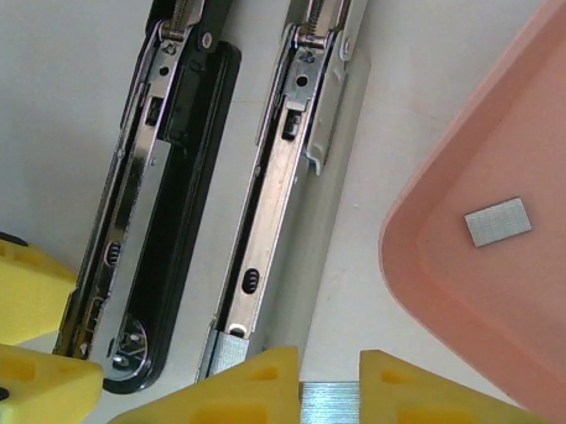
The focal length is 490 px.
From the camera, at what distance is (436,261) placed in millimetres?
172

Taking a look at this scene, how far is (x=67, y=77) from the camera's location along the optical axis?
0.237m

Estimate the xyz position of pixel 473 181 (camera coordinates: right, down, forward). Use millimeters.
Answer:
(69, -11, 170)

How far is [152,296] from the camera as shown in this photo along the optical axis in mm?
199

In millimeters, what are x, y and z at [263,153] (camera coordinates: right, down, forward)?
(-7, -20, 170)

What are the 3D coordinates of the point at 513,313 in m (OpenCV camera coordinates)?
(0.080, 0.035, 0.162)

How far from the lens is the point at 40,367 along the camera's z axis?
0.498ft

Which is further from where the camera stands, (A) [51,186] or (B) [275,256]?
(A) [51,186]

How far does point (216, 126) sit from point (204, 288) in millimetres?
67

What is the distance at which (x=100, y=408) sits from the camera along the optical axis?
22.0 centimetres

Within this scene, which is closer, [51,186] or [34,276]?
[34,276]

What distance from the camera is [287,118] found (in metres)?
0.168

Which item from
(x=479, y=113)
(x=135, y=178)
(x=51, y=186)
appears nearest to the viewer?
(x=479, y=113)

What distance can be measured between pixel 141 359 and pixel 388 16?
16.7 centimetres

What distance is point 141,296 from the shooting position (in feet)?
0.654

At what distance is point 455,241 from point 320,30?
3.49 inches

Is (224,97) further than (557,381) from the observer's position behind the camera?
Yes

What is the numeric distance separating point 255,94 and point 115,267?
3.46 inches

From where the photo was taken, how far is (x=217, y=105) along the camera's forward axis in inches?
7.91

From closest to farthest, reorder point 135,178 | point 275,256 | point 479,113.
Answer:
point 479,113 → point 275,256 → point 135,178

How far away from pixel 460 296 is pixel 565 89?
0.268ft

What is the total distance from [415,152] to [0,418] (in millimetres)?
152

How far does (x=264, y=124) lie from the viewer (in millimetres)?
168
